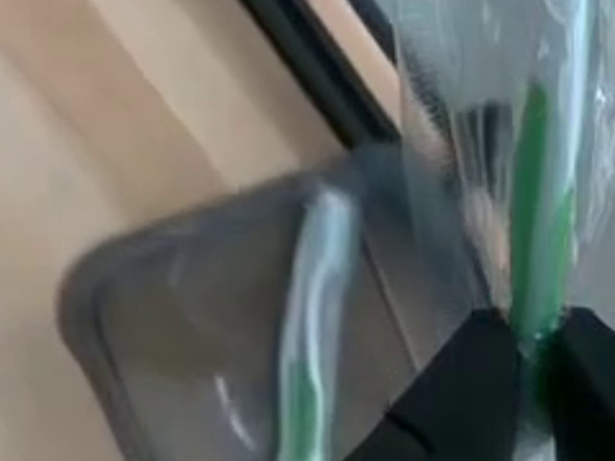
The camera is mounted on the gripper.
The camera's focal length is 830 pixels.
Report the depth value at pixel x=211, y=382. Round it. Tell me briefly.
That's 14 inches.
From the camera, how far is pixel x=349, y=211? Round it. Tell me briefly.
It's roughly 15 inches from the lens.
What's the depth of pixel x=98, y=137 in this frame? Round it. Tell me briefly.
About 14 inches from the camera.
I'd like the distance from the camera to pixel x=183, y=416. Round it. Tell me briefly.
I'd say 14 inches.
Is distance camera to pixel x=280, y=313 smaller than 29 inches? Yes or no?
yes
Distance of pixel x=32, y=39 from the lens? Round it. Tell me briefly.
Looks like 14 inches.
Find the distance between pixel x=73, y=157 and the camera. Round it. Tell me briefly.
14 inches.
